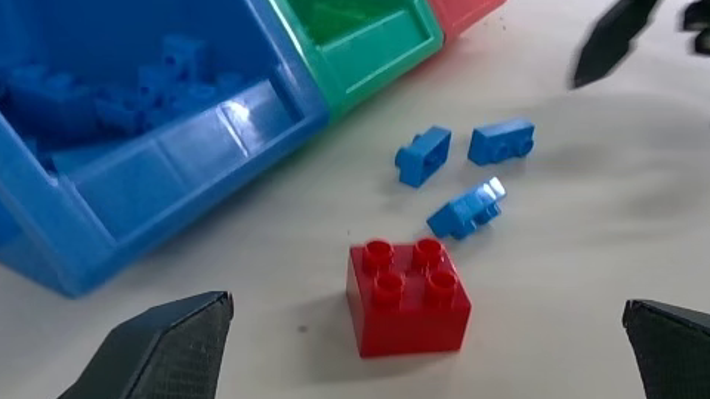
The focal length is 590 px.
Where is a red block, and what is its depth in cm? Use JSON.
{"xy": [410, 306], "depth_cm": 16.8}
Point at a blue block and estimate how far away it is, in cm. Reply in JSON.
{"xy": [420, 158], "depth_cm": 24.4}
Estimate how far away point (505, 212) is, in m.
0.243
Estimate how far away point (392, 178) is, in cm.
25.4
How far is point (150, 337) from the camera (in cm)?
7.5
